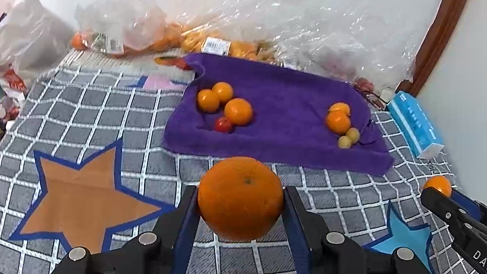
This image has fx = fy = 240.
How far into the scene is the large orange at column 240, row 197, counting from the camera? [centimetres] Close to 10.2 cm.
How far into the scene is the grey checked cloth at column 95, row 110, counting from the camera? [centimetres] Close to 31.6 cm.
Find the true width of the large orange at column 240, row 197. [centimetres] 4.0 cm, roughly.
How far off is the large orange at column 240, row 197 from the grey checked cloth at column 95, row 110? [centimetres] Estimated: 31.1 cm.
